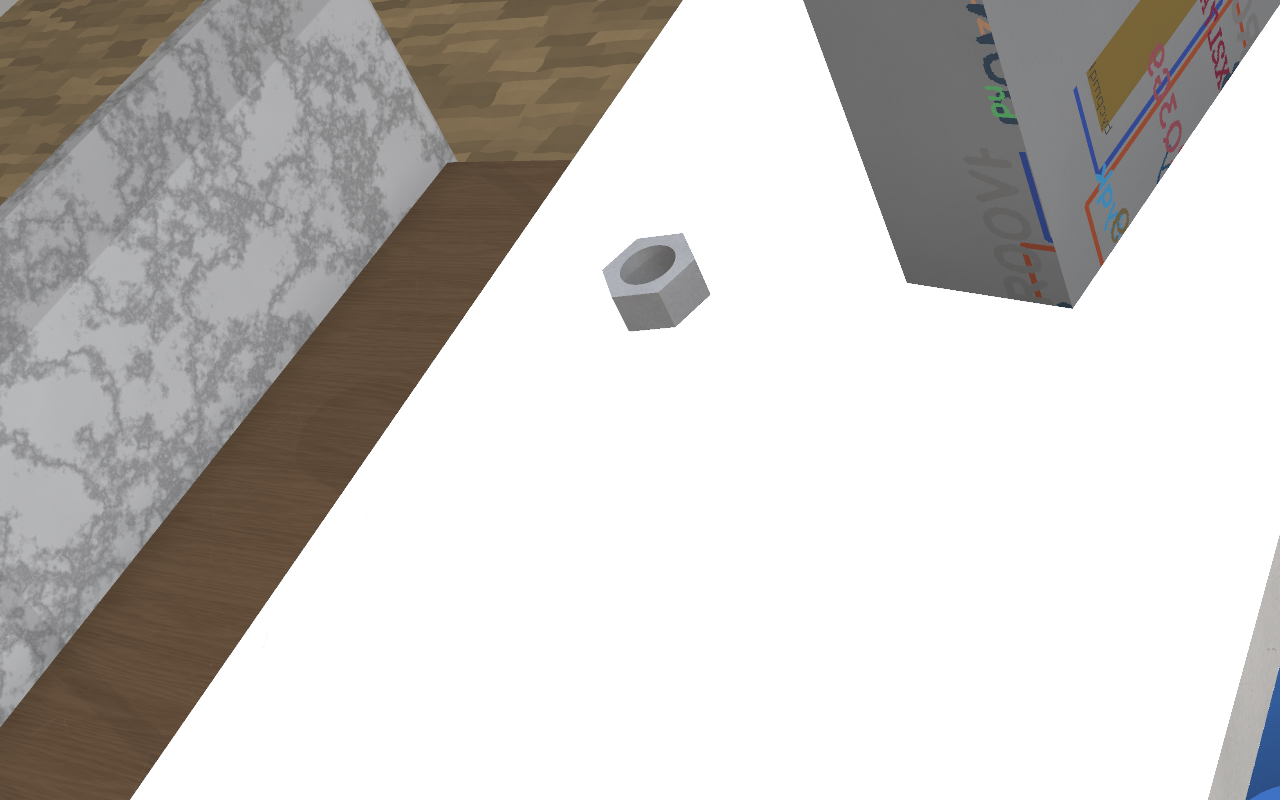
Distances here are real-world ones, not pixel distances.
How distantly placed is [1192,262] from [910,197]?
0.053 meters

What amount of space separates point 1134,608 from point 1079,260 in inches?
3.10

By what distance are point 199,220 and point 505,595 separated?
1.158 meters

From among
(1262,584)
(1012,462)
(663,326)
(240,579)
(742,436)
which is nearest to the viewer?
(1262,584)

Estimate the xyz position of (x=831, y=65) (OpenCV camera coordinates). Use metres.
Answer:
(0.035, -0.061, 0.319)

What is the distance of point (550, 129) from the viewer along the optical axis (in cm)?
348.9

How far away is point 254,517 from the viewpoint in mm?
1370

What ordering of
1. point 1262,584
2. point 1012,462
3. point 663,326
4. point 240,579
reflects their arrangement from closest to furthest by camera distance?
point 1262,584 → point 1012,462 → point 663,326 → point 240,579

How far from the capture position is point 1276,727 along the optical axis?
53.3cm

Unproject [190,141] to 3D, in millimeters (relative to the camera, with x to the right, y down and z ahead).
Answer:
(-362, -208, 1412)

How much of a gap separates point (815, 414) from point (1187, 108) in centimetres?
9.8

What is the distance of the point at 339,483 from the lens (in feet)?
4.464

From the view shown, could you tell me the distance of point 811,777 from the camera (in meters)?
0.273

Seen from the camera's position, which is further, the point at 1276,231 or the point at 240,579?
the point at 240,579

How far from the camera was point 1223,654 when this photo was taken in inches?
10.29

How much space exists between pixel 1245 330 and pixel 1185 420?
0.076 ft

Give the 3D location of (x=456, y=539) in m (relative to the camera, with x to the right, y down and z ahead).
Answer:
(-0.036, 0.028, 0.348)

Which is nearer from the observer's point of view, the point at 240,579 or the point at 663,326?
the point at 663,326

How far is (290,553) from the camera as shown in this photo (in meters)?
1.320

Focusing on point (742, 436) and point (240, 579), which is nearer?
point (742, 436)

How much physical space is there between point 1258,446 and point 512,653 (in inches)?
5.27

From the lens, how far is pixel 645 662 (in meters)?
0.304

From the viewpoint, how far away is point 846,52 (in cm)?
31.4
